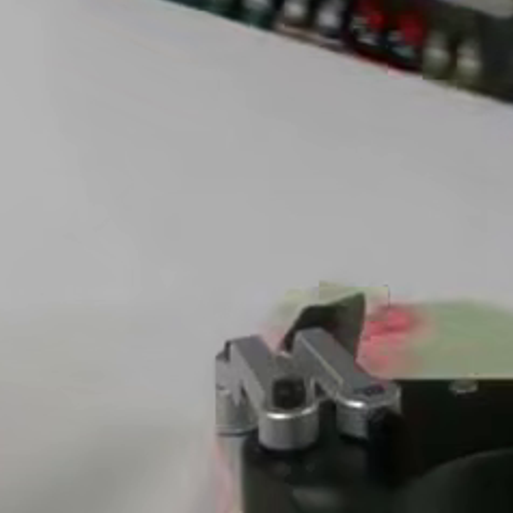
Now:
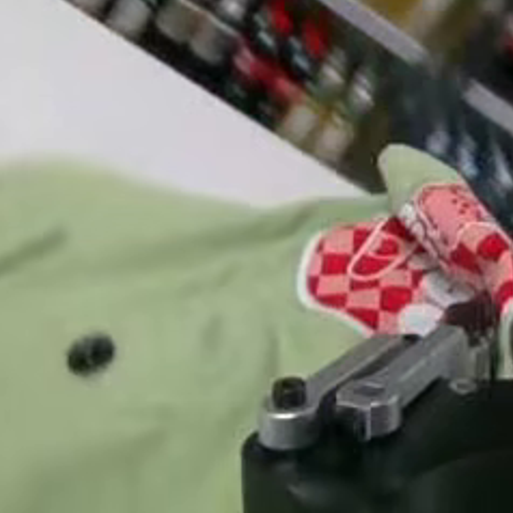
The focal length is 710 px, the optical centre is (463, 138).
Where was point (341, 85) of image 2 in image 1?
[447, 59]
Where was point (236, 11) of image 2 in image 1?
[333, 22]
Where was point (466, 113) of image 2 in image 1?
out of view
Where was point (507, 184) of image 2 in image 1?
out of view
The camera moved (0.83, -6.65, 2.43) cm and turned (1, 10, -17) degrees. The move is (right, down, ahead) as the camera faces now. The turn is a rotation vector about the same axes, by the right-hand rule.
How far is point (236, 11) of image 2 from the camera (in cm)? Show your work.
In image 1: (333, 22)
Lens distortion: small
Without the rotation = (333, 22) rotated by (-1, -10, 17) degrees = (242, -23)
Shift in y = -23 - 11 = -34 px
Pixels from centre = -23 - 138 = -161 px
Depth = (focal length · move down - pixels from centre · move ahead) / shift = (710 · (-6.65) - (-161) · 2.43) / (-34) = (-4721.5 - (-391.23)) / (-34) = -4330.27 / (-34) = 127.4 cm
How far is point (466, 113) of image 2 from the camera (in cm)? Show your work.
In image 1: out of view, so can't triangulate
Depth by eye ≈ 166.6 cm
